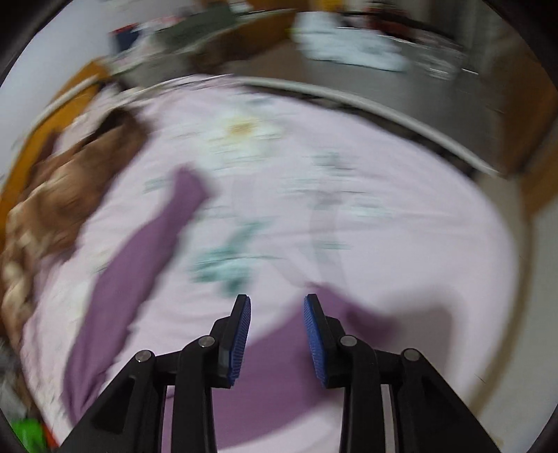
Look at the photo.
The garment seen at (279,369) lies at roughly 206 mm from the camera.
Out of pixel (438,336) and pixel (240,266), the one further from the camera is pixel (240,266).
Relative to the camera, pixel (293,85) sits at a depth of 309 mm.
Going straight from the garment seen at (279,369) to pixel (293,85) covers 434 mm.
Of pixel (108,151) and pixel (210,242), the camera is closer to pixel (210,242).
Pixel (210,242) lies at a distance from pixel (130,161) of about 423 mm.
